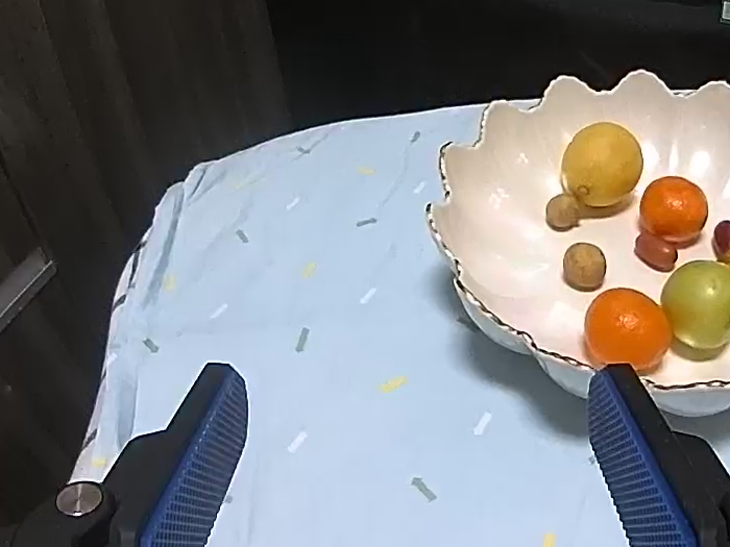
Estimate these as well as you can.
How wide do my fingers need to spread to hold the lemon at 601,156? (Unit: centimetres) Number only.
5.2

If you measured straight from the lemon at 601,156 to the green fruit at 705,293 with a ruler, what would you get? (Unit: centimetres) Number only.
12.6

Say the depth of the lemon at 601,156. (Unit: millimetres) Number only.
400

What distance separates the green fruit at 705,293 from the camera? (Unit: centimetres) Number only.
30.4

